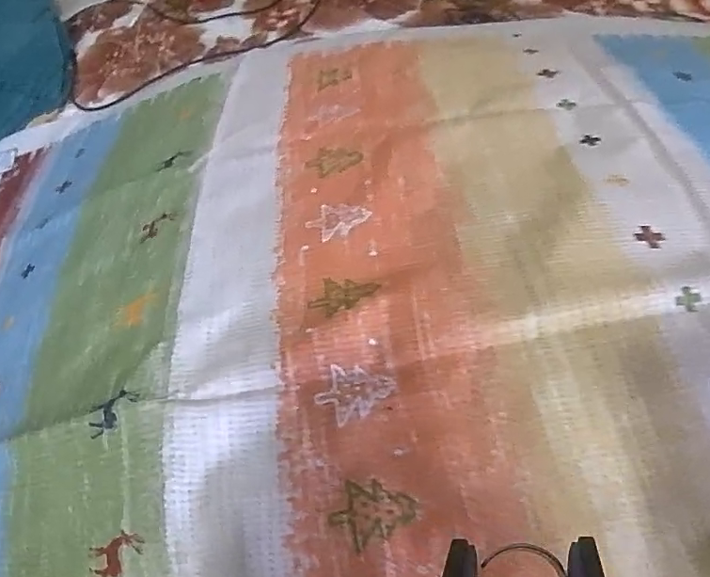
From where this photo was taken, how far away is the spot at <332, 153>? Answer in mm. It's roughly 438 millimeters from the lens.
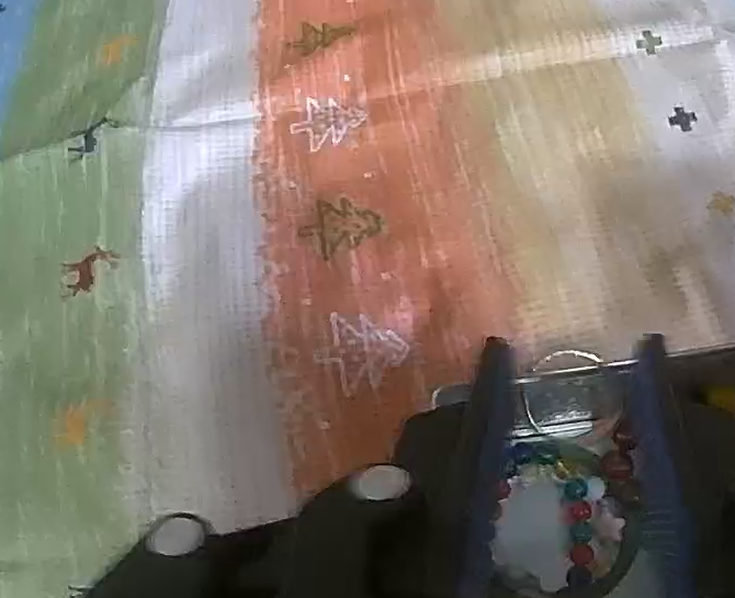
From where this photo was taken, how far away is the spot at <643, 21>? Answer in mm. It's roughly 357 millimeters from the lens.
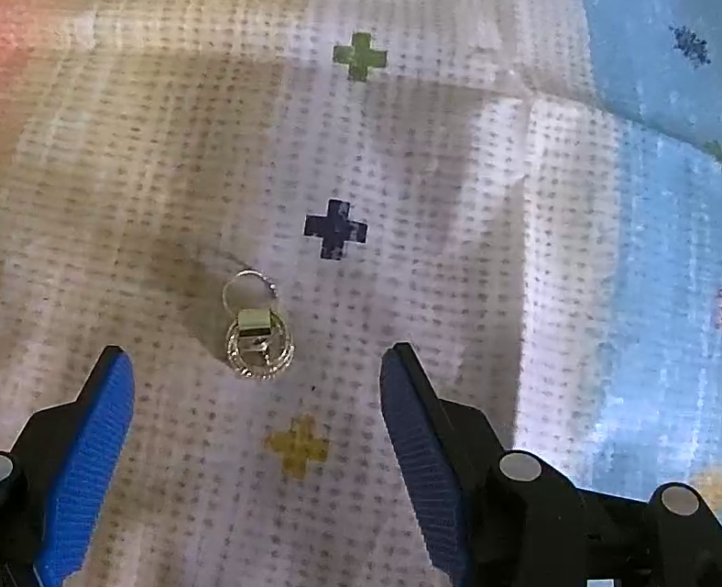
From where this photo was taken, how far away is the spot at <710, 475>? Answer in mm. It's roughly 147 millimeters from the lens.
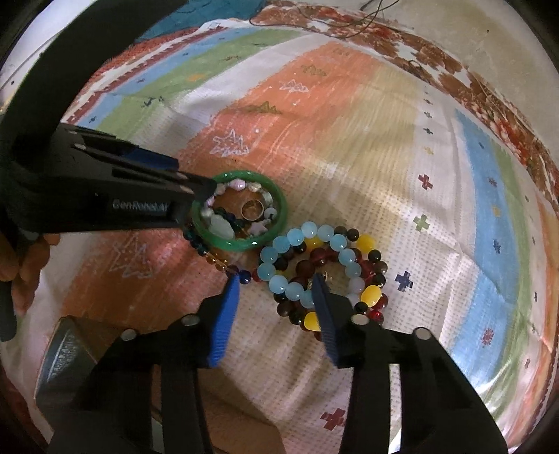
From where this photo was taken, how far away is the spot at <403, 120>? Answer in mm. It's roughly 226 millimeters from the lens.
